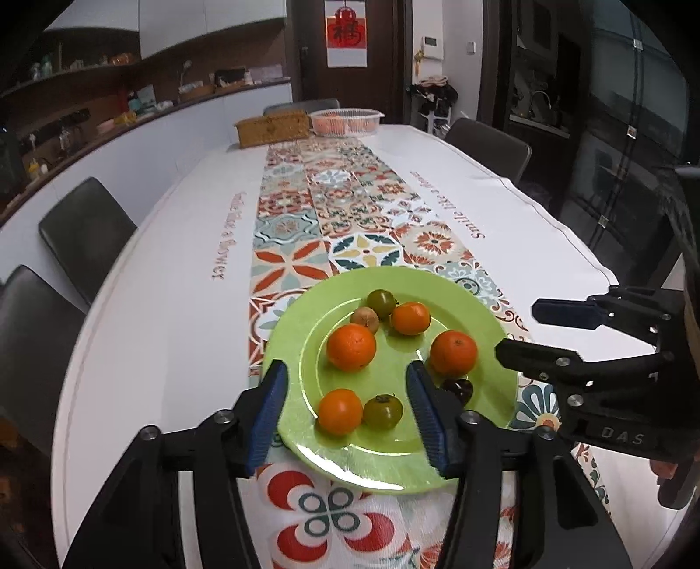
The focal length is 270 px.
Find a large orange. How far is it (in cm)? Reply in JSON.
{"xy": [351, 348], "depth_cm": 20.0}
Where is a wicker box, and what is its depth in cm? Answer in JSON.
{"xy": [290, 125], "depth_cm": 76.5}
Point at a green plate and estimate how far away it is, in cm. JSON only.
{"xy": [377, 461], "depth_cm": 16.1}
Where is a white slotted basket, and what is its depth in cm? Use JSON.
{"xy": [336, 123], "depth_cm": 76.4}
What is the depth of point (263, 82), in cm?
133.3
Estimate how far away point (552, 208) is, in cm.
112.4
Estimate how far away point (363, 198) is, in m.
0.452
